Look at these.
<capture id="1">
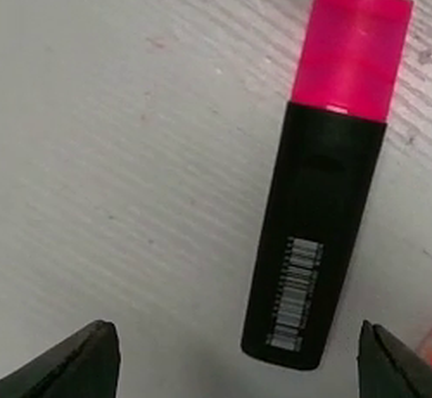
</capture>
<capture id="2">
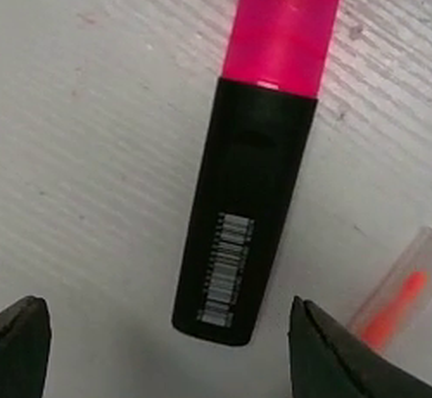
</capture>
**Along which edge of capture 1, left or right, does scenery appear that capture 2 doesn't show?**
Left

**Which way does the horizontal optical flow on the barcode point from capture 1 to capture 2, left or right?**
Left

